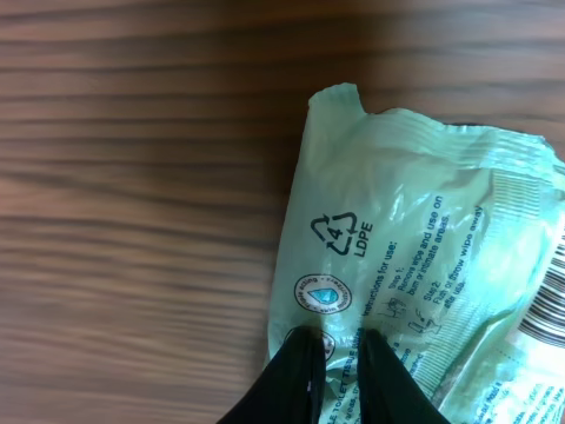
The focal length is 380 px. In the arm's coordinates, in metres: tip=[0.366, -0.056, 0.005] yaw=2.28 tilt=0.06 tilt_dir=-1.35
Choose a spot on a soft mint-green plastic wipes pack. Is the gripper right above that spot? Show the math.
Soft mint-green plastic wipes pack: at (457, 247)
Where the gripper would land: (335, 348)
Error right in the picture ~ 0.025 m
Error up in the picture ~ 0.031 m
Picture right, in the arm's axes = (cos(yaw), sin(yaw)) = (cos(2.28), sin(2.28)) = (-0.651, 0.759)
Picture up, in the arm's axes = (-sin(yaw), cos(yaw)) = (-0.759, -0.651)
Move = error right * picture right + error up * picture up = 0.025 * (-0.651, 0.759) + 0.031 * (-0.759, -0.651) = (-0.040, -0.001) m
Goal = tip + move = (0.366, -0.056) + (-0.040, -0.001) = (0.326, -0.057) m
Distance to move = sqrt((-0.040)**2 + (-0.001)**2) = 0.040 m
Lined up (within 0.02 m)? 0.040 >= 0.02, so no
